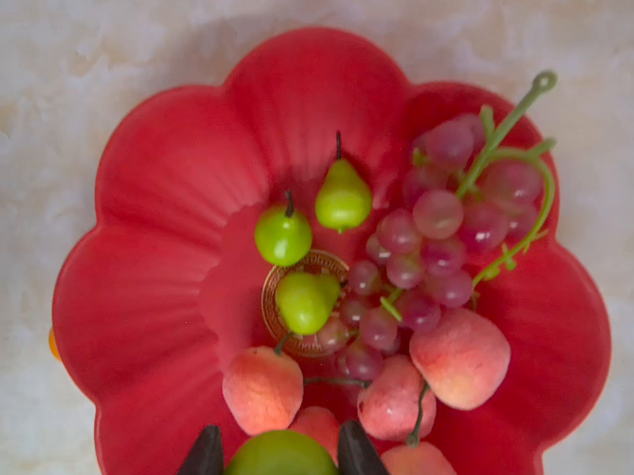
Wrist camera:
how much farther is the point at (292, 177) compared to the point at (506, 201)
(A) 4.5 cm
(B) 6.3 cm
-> B
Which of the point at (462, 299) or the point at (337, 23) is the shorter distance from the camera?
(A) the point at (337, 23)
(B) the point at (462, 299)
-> B
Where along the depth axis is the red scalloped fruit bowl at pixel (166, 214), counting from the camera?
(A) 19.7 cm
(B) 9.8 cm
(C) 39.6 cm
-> A
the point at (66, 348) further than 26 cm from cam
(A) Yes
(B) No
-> B
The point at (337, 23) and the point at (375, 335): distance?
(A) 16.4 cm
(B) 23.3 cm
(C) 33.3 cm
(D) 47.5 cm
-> A
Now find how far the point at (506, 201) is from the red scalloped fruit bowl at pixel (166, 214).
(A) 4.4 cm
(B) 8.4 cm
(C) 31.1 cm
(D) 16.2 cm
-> D
